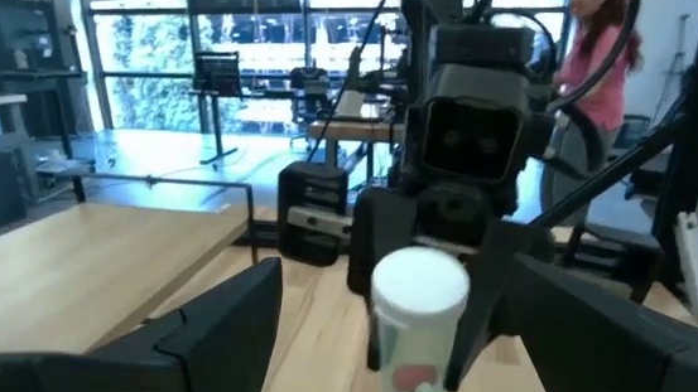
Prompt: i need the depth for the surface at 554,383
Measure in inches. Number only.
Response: 3.3

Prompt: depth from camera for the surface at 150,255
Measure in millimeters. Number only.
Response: 332

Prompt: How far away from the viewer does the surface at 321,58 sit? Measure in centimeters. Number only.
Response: 412.6

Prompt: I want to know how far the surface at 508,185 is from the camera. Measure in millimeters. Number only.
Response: 207

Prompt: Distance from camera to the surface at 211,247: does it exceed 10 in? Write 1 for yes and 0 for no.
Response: 1

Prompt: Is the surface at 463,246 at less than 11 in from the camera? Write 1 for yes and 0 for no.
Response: 1

